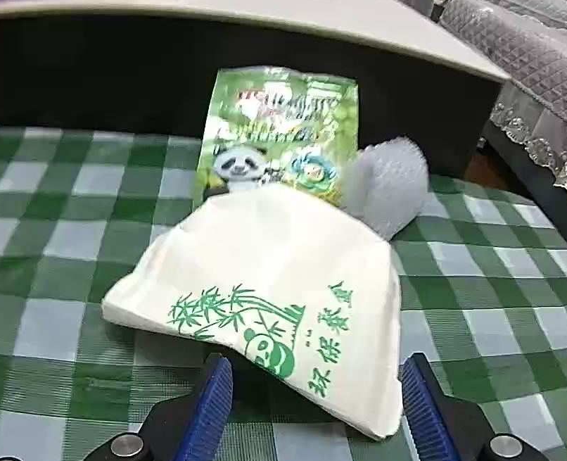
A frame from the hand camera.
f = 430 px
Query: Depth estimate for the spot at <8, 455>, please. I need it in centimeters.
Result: 12.6 cm, roughly.
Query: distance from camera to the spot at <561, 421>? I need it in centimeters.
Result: I'd estimate 17.8 cm.
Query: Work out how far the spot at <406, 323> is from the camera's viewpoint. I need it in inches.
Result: About 8.5 in.
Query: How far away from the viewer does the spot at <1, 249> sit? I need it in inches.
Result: It's 8.0 in away.
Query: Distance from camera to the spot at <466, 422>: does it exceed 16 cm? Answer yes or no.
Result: no
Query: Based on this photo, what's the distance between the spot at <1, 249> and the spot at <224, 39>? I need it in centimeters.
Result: Somewhere around 19.2 cm.
